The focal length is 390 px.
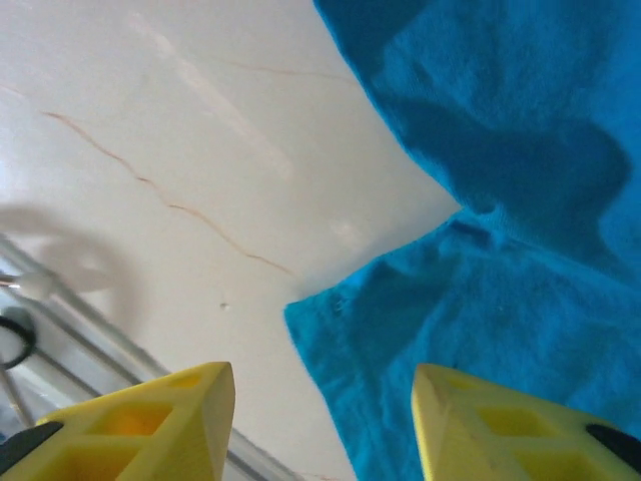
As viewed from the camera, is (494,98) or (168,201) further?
(168,201)

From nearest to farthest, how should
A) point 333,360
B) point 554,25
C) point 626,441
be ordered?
point 626,441 < point 554,25 < point 333,360

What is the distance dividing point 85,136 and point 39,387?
15.3 centimetres

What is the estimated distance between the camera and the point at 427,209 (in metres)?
0.116

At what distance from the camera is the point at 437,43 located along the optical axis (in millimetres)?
93

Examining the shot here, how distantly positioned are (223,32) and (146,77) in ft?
0.094

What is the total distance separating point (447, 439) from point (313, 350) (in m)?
0.079

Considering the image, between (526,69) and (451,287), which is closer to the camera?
(526,69)

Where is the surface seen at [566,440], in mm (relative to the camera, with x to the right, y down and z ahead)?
(38, 31, 60)

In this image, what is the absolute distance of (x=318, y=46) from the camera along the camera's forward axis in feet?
0.333

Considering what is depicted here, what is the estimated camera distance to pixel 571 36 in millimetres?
86

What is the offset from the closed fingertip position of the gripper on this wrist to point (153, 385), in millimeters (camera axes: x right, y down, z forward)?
(-34, -5, -17)

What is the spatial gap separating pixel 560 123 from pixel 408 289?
62mm

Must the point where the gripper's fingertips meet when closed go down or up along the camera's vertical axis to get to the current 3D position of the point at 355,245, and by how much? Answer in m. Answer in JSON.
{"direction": "up", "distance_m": 0.032}

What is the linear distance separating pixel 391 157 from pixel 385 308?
5.1 centimetres

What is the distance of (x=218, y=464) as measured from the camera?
8.3 cm

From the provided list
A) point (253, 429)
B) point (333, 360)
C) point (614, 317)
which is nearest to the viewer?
point (614, 317)

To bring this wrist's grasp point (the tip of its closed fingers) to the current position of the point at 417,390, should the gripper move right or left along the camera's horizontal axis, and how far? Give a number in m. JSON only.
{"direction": "right", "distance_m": 0.021}

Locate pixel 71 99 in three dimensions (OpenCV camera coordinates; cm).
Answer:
(-7.9, -4.5, 12.4)

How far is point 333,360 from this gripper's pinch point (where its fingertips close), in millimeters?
55

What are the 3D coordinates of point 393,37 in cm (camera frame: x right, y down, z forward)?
(1.8, -4.9, 9.5)

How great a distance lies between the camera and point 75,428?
62mm

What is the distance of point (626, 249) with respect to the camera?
102 millimetres

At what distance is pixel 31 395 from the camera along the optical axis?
0.214m

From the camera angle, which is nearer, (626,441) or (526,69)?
(626,441)

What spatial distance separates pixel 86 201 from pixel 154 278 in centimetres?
3.7

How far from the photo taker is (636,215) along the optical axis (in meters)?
0.098
